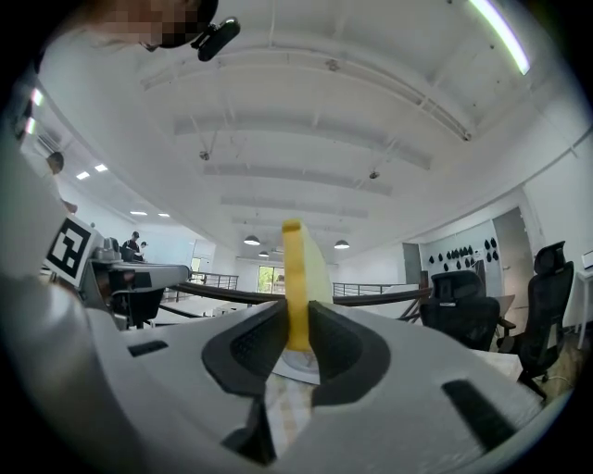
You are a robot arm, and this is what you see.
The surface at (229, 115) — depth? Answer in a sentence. The camera depth at the surface at (229, 115) is 1.92 m.
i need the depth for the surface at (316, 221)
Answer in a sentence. From the viewpoint of this photo, the surface at (316, 221) is 5.58 m away.
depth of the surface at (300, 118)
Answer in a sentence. The distance between the lens and the surface at (300, 118) is 2.07 m.
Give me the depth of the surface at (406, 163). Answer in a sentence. Judging by eye, the surface at (406, 163) is 2.63 m from the camera.
